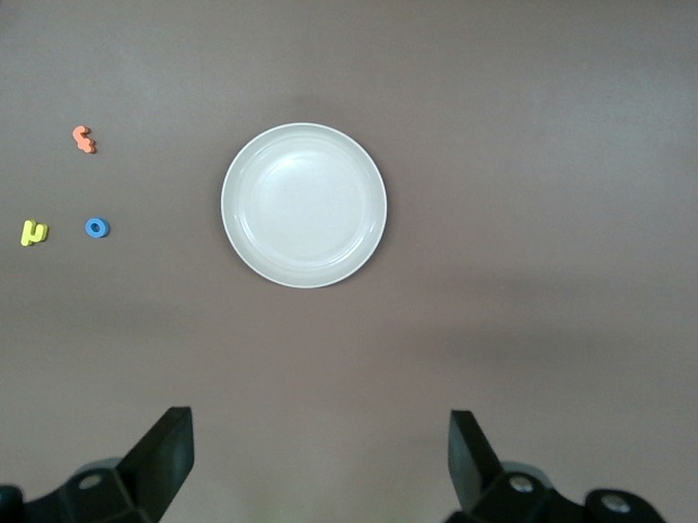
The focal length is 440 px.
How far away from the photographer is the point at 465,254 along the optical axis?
0.56m

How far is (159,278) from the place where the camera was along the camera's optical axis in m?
0.57

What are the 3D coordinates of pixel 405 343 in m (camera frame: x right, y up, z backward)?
(0.076, -0.110, -0.585)

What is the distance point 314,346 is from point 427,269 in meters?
0.18

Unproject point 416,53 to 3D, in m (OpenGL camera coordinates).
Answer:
(0.080, 0.245, -0.510)

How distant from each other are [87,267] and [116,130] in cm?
18.1

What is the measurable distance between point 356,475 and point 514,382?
0.855 ft

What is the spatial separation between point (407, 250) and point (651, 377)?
0.39 meters

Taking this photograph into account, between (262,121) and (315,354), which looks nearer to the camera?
(262,121)

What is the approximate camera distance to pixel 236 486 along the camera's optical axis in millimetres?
632

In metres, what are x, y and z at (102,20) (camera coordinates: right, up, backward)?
(-0.286, 0.279, -0.503)

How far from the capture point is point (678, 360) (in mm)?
589

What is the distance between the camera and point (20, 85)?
51.9 centimetres

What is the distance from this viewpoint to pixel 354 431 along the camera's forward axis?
0.61 m

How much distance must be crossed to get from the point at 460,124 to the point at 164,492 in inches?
19.70

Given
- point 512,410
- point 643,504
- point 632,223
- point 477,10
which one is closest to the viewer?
point 643,504

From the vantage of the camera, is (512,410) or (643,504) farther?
(512,410)

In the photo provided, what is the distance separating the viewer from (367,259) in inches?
22.08

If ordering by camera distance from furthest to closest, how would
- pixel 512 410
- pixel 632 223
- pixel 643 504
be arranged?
pixel 512 410 > pixel 632 223 > pixel 643 504

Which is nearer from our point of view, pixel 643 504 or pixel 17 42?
pixel 643 504

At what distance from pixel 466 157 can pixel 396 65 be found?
0.14 meters

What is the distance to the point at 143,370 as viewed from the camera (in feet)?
1.96

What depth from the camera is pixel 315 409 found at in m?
0.61
